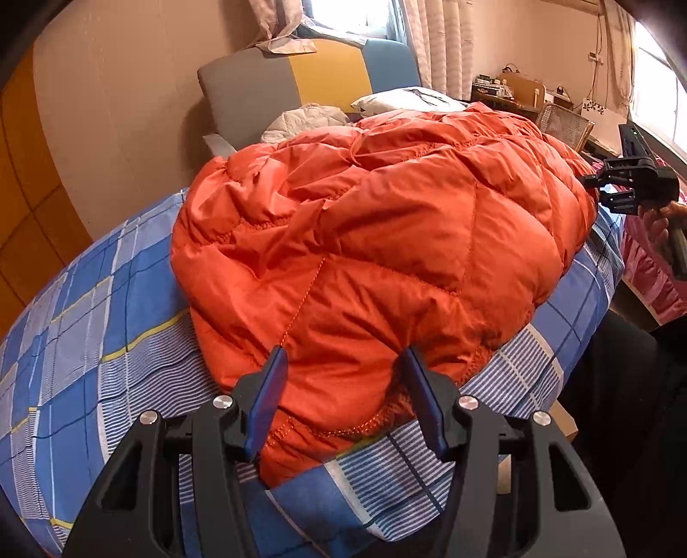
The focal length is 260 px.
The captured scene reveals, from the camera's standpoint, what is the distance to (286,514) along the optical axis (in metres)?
0.104

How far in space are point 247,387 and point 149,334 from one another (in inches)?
6.89

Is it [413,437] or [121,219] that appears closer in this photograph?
[413,437]

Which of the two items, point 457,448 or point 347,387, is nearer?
point 457,448

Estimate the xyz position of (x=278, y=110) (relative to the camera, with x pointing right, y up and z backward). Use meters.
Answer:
(-0.265, 0.725, -0.886)

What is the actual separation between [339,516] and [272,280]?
134mm

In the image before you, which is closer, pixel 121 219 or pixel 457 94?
pixel 121 219

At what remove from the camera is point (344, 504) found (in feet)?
0.360

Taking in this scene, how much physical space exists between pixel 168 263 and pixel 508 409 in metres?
0.352

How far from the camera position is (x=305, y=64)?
32.69 inches

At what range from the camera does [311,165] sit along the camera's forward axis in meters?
0.154

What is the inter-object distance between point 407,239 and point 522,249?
6.0 centimetres

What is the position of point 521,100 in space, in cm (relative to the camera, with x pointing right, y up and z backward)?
(147.8, 155.9, -140.7)

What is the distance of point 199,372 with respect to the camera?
0.168 meters

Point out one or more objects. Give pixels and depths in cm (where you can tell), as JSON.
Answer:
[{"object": "cluttered desk", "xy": [523, 94], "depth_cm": 137.0}, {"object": "pale quilted garment", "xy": [309, 122], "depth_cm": 82.4}, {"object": "white pillow", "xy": [411, 99], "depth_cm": 82.5}, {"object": "blue checked sheet", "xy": [86, 335]}]

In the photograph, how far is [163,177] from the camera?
1071 millimetres

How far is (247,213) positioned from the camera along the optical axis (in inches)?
5.57

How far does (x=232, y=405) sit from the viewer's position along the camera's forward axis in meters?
0.076
